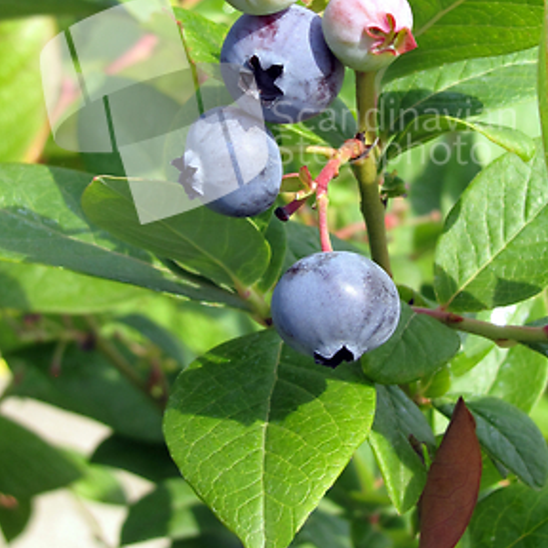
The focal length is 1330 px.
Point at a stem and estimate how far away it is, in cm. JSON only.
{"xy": [370, 172], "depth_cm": 17.2}
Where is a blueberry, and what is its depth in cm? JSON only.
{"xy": [335, 307], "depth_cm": 15.3}
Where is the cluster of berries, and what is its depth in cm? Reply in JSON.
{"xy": [292, 94], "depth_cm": 15.8}
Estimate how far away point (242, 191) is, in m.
0.158
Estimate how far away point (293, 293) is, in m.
0.155
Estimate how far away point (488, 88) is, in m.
0.191
